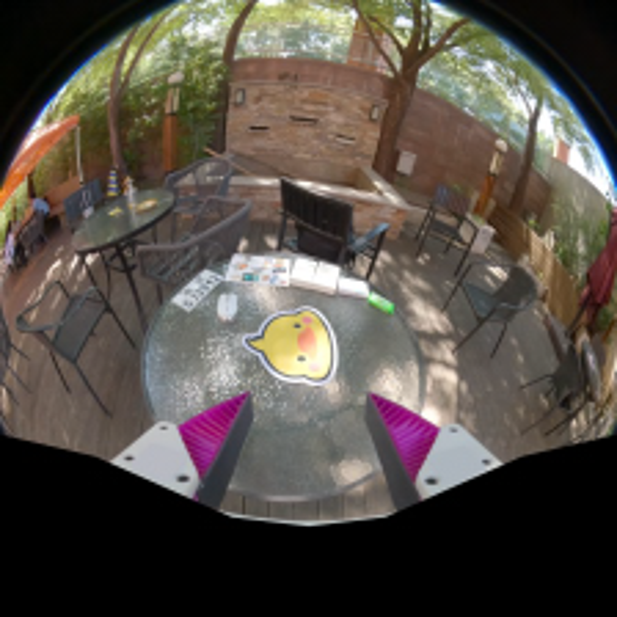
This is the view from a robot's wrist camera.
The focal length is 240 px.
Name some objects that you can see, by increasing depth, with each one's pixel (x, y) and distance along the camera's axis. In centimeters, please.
1. round glass table: [304, 444], 44.1 cm
2. white computer mouse: [227, 304], 64.6 cm
3. green packet: [373, 298], 76.8 cm
4. open book: [320, 276], 78.9 cm
5. gray wicker chair: [218, 227], 88.3 cm
6. black metal chair: [326, 224], 122.5 cm
7. gray wicker chair: [202, 180], 212.8 cm
8. black metal chair: [461, 202], 218.9 cm

